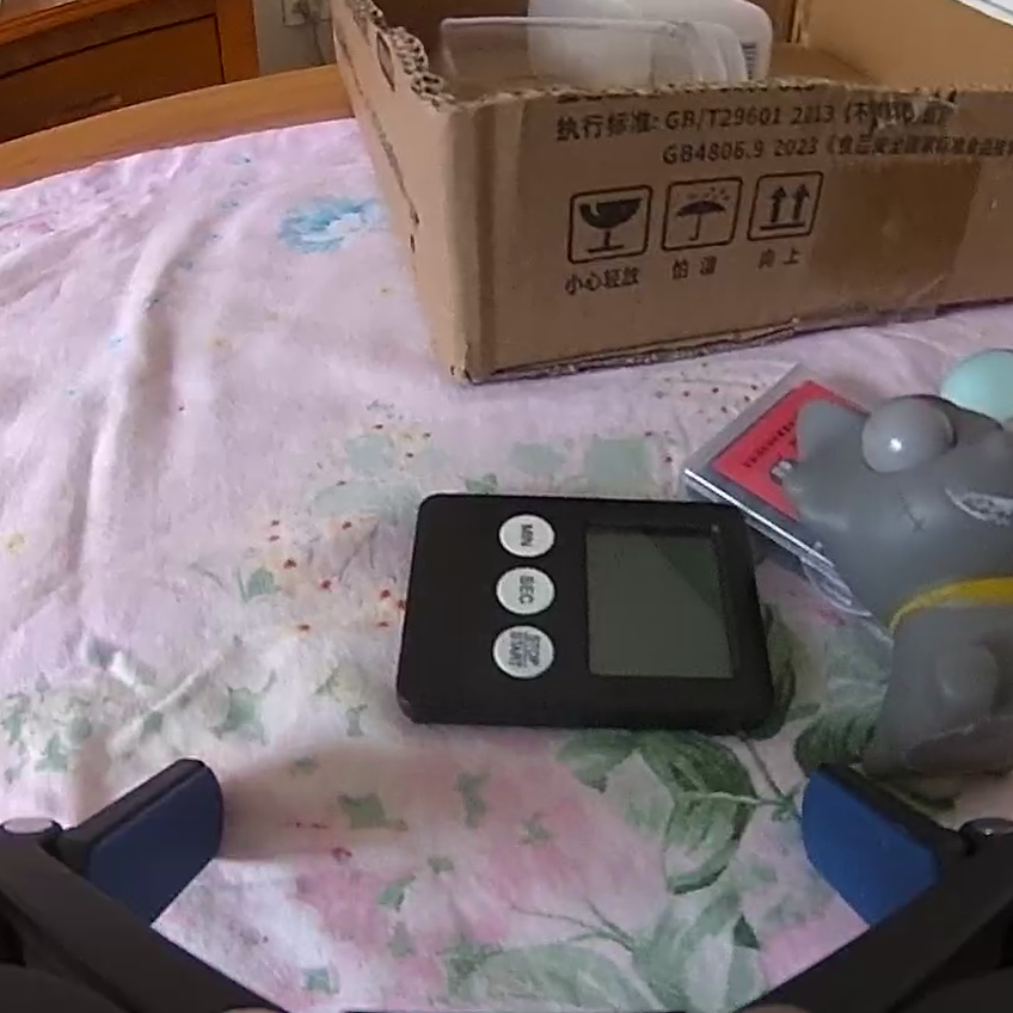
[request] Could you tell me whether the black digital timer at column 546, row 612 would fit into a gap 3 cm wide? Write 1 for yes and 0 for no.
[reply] 0
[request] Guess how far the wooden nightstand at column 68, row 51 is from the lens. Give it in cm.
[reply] 81.1 cm
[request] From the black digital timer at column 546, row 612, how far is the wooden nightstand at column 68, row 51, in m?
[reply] 1.018 m
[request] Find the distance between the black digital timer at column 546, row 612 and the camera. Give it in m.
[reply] 0.168 m
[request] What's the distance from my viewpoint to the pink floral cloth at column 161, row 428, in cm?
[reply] 21.2 cm
